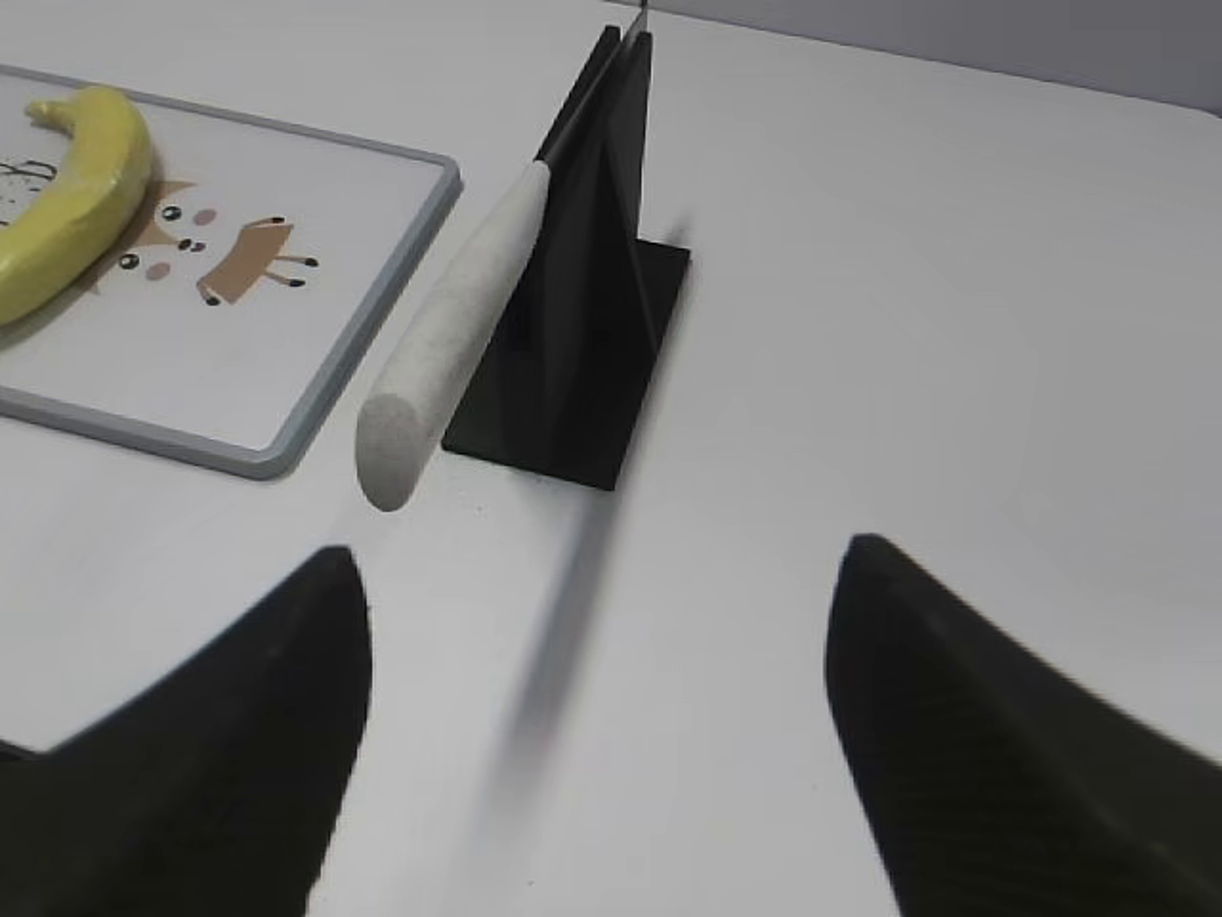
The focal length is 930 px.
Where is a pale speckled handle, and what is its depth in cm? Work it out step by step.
Position in the image: (413, 400)
Endpoints: (418, 313), (484, 347)
Apparent size = sqrt((484 - 418)**2 + (347 - 313)**2) = 74 px
Actual size ~ 2.0 cm
Depth = focal length * actual size / apparent size = 930 * 2.0 / 74 = 25.1 cm
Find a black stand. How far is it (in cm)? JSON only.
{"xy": [554, 400], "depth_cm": 37.9}
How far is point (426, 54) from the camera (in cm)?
58.1
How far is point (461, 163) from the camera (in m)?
0.519
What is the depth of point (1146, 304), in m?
0.465
